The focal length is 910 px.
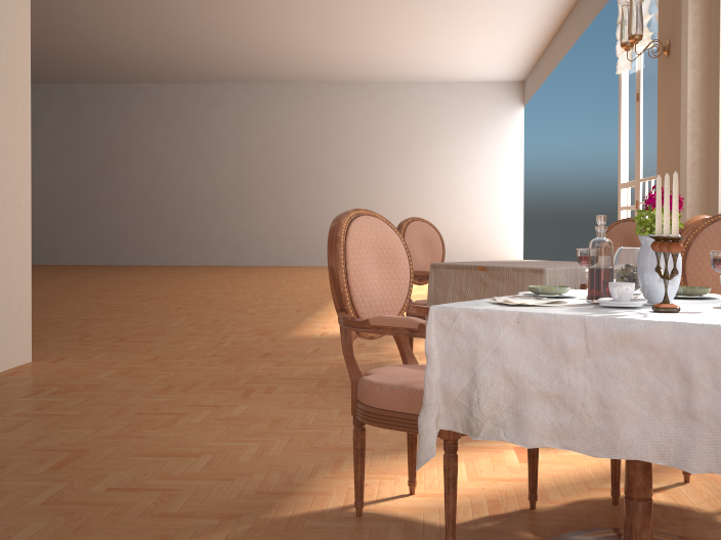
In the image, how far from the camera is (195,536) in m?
2.59

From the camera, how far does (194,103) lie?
19843mm

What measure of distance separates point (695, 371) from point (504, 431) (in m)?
0.48

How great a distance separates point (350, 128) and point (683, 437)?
59.4ft

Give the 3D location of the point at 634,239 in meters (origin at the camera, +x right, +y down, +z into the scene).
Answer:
(1.63, -0.18, 5.35)

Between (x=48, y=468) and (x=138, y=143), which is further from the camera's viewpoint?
(x=138, y=143)

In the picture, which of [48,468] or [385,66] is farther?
[385,66]

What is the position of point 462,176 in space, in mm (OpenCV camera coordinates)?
(2200, -2024, 19491)

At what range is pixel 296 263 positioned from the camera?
19.8 metres

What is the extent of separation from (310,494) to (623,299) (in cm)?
131

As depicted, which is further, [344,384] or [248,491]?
[344,384]

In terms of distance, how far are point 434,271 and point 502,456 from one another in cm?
156

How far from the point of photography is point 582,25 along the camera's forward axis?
12.0 meters

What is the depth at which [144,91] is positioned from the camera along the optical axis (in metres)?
19.9

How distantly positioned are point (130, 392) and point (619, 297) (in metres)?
3.25

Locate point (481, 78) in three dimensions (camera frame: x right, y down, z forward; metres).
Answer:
(2.55, -4.04, 18.94)

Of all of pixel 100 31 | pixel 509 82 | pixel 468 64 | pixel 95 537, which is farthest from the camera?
pixel 509 82

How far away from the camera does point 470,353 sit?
218 centimetres

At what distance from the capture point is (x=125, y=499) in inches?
116

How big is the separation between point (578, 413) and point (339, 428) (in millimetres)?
2057

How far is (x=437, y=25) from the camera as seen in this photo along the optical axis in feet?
45.7

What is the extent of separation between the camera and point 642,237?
225 cm

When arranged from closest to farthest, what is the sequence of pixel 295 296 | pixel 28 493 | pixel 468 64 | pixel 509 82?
pixel 28 493 < pixel 295 296 < pixel 468 64 < pixel 509 82
